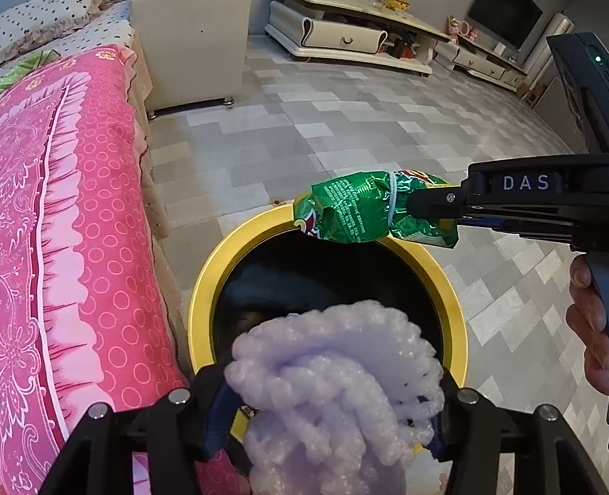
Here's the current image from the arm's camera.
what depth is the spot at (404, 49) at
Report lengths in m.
Approximately 1.85 metres.
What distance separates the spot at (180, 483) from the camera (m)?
Approximately 0.04 metres.
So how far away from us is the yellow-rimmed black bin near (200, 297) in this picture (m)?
Approximately 0.23 metres.
